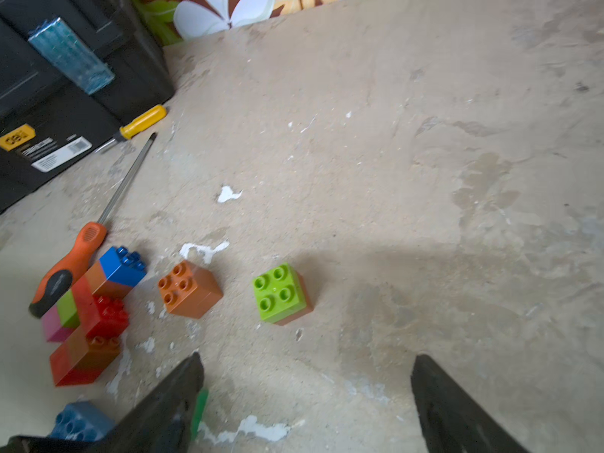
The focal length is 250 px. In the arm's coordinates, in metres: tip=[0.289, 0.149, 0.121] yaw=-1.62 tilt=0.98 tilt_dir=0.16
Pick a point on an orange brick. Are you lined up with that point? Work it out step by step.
Orange brick: at (188, 288)
Going straight down, the gripper lands at: (349, 370)
Offset right in the picture ≈ -0.123 m
Offset up in the picture ≈ 0.055 m
Picture right, in the arm's axes = (cos(yaw), sin(yaw)) = (cos(-1.62), sin(-1.62)) = (-0.049, -0.999)
Picture up, in the arm's axes = (-sin(yaw), cos(yaw)) = (0.999, -0.049)
Move = offset right * picture right + offset up * picture up = -0.123 * (-0.049, -0.999) + 0.055 * (0.999, -0.049) = (0.061, 0.120) m
Goal = tip + move = (0.289, 0.149) + (0.061, 0.120) = (0.350, 0.269) m
Distance to move = sqrt(0.061^2 + 0.120^2) = 0.135 m
Lined up (within 0.02 m)? 0.135 >= 0.02, so no
